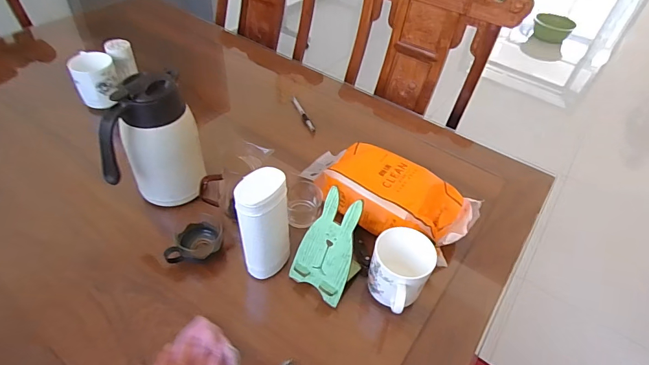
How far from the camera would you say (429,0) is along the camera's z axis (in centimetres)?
110.2

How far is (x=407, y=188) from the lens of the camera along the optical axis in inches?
27.37

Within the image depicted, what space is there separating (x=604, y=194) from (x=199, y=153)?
2.292m

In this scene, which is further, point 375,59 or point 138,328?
point 375,59

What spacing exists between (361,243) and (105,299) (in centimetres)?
42.9

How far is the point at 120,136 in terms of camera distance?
64.9 centimetres

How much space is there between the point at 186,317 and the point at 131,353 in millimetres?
85

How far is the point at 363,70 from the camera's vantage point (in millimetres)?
1318

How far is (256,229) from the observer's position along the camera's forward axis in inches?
22.82

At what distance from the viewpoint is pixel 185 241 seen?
0.649m

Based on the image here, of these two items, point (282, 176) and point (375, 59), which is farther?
point (375, 59)

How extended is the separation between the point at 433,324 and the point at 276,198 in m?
0.314

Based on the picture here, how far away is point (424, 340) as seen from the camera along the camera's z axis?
1.945 ft

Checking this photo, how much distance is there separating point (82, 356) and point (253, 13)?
1.261 m

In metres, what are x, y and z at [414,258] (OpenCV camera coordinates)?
(0.131, 0.112, 0.575)

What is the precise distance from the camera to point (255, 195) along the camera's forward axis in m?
0.531

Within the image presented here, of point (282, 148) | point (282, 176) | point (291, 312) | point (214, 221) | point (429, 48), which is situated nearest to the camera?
point (282, 176)

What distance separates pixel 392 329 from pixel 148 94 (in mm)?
539

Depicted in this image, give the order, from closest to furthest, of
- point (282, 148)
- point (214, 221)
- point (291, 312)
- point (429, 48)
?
point (291, 312)
point (214, 221)
point (282, 148)
point (429, 48)

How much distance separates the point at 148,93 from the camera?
59.5 cm

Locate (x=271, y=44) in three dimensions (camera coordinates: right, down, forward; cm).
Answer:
(-20.1, -52.5, 148.5)

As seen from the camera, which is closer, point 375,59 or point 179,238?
point 179,238

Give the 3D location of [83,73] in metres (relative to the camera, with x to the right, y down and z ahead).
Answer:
(-0.524, -0.237, 0.844)
